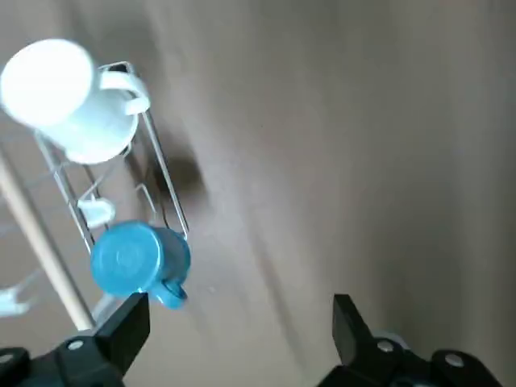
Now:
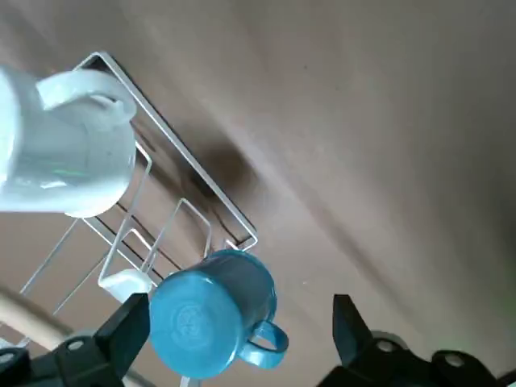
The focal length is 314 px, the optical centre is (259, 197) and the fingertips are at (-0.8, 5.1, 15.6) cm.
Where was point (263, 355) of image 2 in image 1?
[169, 296]
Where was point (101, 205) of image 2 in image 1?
[97, 156]
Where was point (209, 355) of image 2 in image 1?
[131, 281]
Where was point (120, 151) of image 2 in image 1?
[125, 129]
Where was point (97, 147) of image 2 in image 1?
[113, 120]
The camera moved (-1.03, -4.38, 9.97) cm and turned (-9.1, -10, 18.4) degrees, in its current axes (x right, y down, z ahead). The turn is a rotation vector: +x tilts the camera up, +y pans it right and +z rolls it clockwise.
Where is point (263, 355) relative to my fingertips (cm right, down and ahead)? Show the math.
Same point in image 1: (169, 296)
Lens distortion: small
Without the rotation = (169, 296) rotated by (9.1, 10, -18.4) degrees = (253, 255)
Parallax in y = 255 - 355 = -100 px
Pixels from centre = 255 - 197 = 58 px
Depth = (focal length * move down - pixels from centre * move ahead) / parallax = (314 * (-4.38) - 58 * 9.97) / (-100) = (-1375.32 - 578.26) / (-100) = -1953.58 / (-100) = 19.5 cm
Right of the camera = (x - centre x) * depth / focal length = (263 - 259) * 19.5 / 314 = 0.2 cm
Down from the camera = (y - centre y) * depth / focal length = (355 - 197) * 19.5 / 314 = 9.8 cm
From the fingertips = (right, down, depth) - fingertips = (0.2, 9.8, 19.5) - (-0.8, 5.1, 15.6) = (1.0, 4.7, 3.9) cm
If I closed now, would that point be between the fingertips? no
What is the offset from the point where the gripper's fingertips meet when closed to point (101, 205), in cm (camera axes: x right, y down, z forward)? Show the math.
Same point in image 1: (97, 156)
Lens distortion: small
Without the rotation = (97, 156) rotated by (9.1, 10, -18.4) degrees = (146, 152)
Parallax in y = 152 - 205 = -53 px
Pixels from centre = 152 - 197 = -45 px
Depth = (focal length * move down - pixels from centre * move ahead) / parallax = (314 * (-4.38) - (-45) * 9.97) / (-53) = (-1375.32 - (-448.65)) / (-53) = -926.67 / (-53) = 17.5 cm
Right of the camera = (x - centre x) * depth / focal length = (101 - 259) * 17.5 / 314 = -8.8 cm
Down from the camera = (y - centre y) * depth / focal length = (205 - 197) * 17.5 / 314 = 0.4 cm
From the fingertips = (right, down, depth) - fingertips = (-8.8, 0.4, 17.5) - (-0.8, 5.1, 15.6) = (-8.0, -4.7, 1.9) cm
If I closed now, would that point be between the fingertips? no
